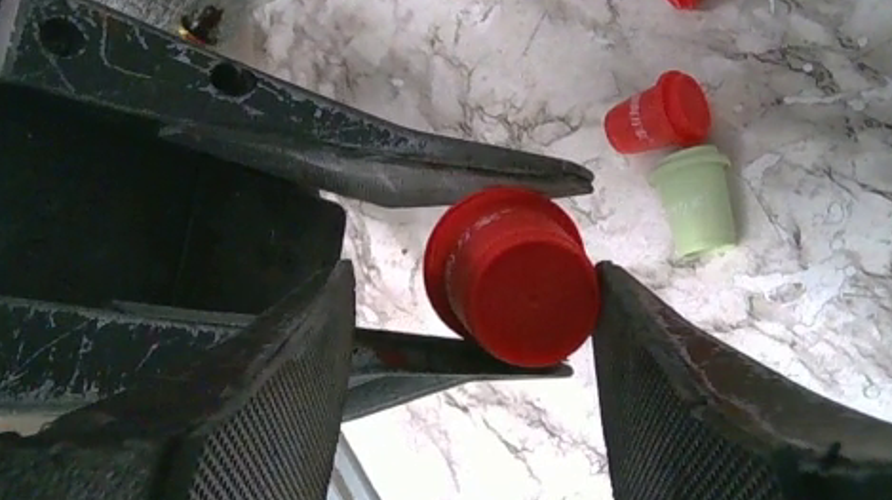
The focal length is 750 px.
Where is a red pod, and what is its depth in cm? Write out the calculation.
Position in the image: (660, 111)
Edge pixels: (605, 120), (709, 104)
Apparent span = sqrt((709 - 605)^2 + (120 - 104)^2) = 105 px
Physical span: about 4.8 cm
Distance = focal length * physical span / apparent span = 750 * 4.8 / 105 = 34.3 cm
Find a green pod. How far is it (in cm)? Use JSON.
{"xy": [693, 204], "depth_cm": 31.5}
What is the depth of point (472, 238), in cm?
14.5
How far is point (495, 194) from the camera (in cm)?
15.8
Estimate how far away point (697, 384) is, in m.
0.086
